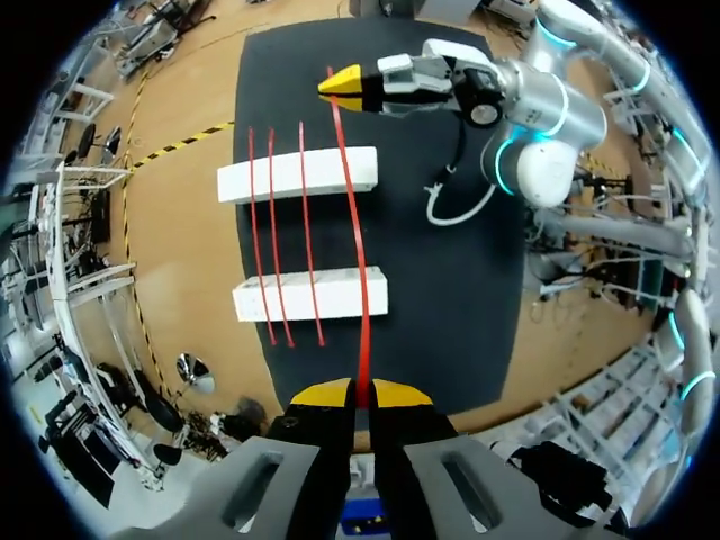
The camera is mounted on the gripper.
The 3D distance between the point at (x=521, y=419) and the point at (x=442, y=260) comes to 2.161 m.
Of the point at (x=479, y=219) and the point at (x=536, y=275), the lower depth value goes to the point at (x=479, y=219).
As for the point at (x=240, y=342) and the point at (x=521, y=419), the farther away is the point at (x=521, y=419).
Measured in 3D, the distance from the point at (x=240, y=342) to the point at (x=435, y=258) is 1.373 m.
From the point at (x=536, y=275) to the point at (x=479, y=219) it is 0.876 m.
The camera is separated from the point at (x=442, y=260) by 0.515 m.
